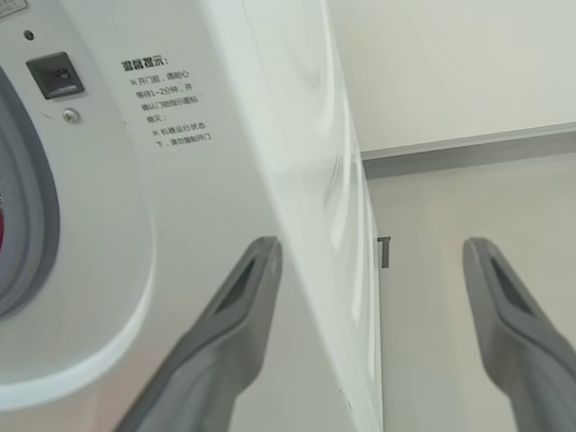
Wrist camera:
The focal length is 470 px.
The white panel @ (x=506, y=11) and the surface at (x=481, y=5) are 37 mm apart.
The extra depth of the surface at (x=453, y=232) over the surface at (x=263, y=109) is 446 mm.
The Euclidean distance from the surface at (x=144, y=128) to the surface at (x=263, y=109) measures 53 mm.
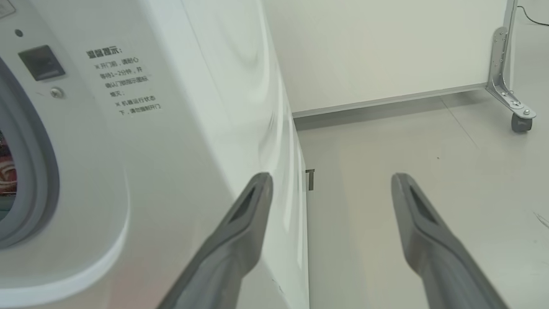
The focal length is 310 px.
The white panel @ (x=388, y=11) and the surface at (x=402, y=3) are 34 mm apart.
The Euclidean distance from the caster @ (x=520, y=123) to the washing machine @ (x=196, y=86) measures 710 mm.
